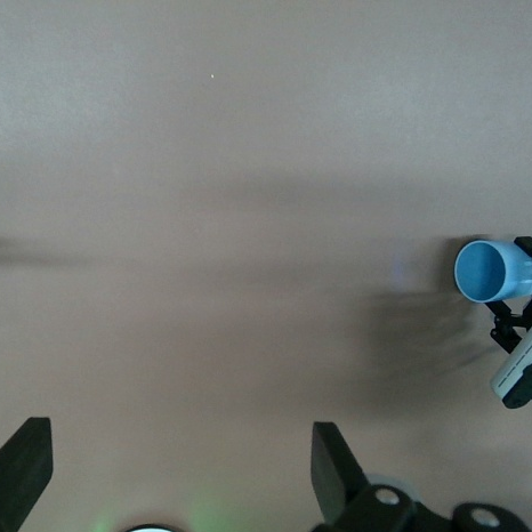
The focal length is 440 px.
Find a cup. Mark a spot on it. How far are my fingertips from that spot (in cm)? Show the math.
Where the fingertips would meet: pixel (182, 446), depth ≈ 16.4 cm
Cup: pixel (494, 271), depth ≈ 53.4 cm
Ahead = object depth - fingertip depth = 53.4 - 16.4 = 37.0 cm
Right of the fingertips ≈ 35.7 cm
Down from the fingertips ≈ -7.2 cm
Straight-line distance = √(ahead² + right² + down²) = √(37.0² + 35.7² + (-7.2)²) = 51.9 cm
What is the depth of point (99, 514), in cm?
65.3
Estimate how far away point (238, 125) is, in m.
0.51
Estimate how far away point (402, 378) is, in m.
0.64
